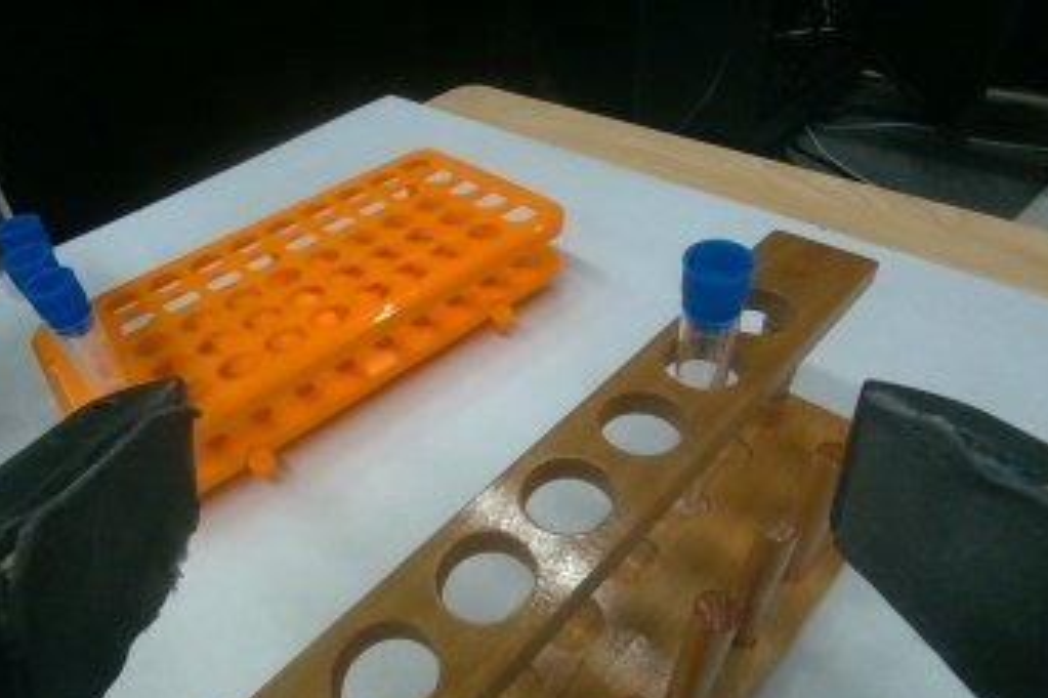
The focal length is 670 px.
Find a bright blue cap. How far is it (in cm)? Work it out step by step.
Location: (720, 262)
Endpoints: (719, 241), (719, 324)
Span in pixels = 324 − 241 = 83 px
Actual span ≈ 2.0 cm
Distance = focal length × actual span ÷ span in pixels = 670 × 2.0 ÷ 83 = 16.1 cm
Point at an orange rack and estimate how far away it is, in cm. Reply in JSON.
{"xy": [318, 299], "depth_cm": 31.5}
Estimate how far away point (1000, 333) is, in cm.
29.6
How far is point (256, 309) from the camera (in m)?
0.31
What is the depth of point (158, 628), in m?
0.25
